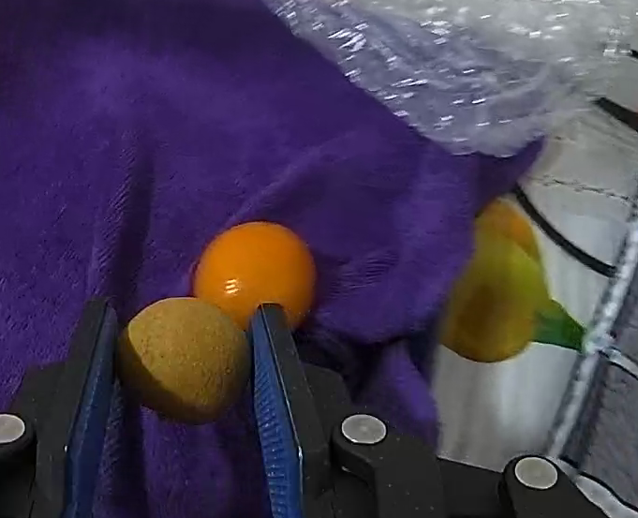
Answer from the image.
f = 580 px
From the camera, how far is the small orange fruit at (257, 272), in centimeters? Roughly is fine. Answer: Depth: 14 cm.
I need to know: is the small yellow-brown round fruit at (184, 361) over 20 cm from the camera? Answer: no
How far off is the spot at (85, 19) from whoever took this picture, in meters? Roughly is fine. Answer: 0.22 m from the camera.
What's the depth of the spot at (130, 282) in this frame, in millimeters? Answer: Approximately 164 mm.
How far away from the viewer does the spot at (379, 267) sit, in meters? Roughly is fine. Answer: 0.16 m from the camera.
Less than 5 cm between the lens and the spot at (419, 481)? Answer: no
